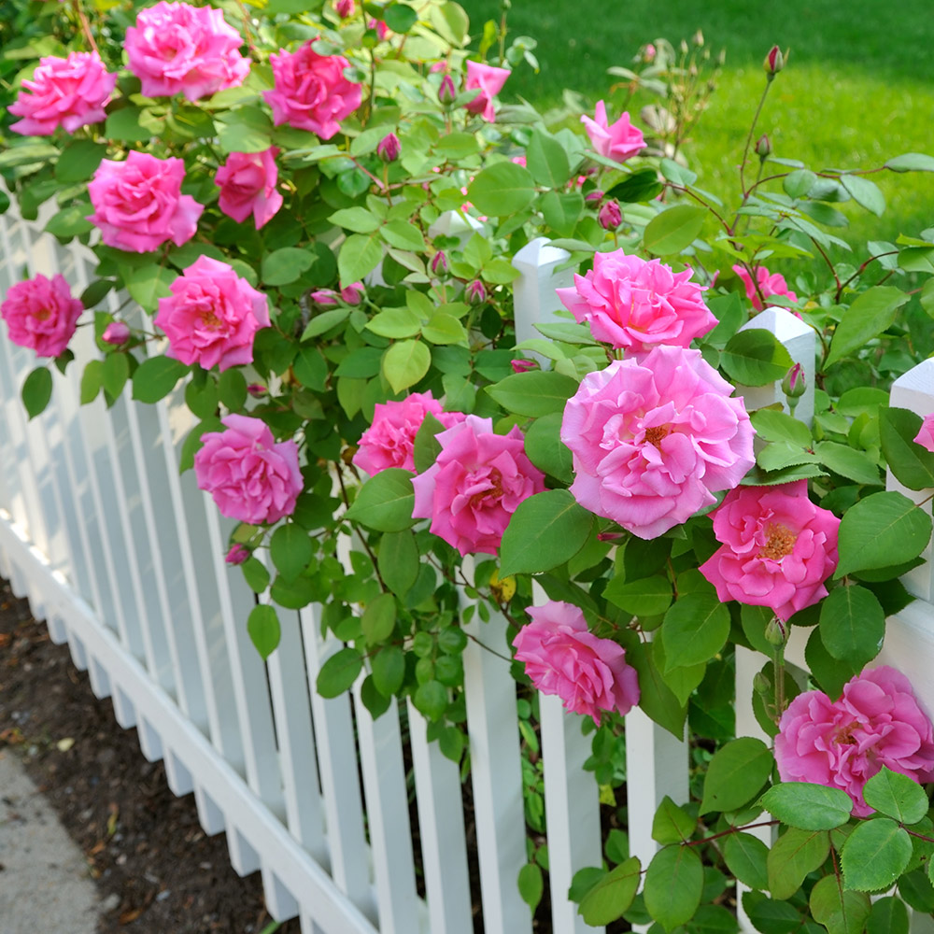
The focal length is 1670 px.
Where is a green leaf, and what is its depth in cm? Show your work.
Location: (808, 805)
Edge pixels: (759, 799), (851, 811)
Size in the image = √((851 − 759)² + (811 − 799)²) = 93 px
Physical size ≈ 4.8 cm
Distance = focal length × physical size ÷ size in the image = 1670 × 4.8 ÷ 93 = 86.2 cm
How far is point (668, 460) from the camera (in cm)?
83.7
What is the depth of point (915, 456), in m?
0.88
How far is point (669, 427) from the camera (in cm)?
85.1
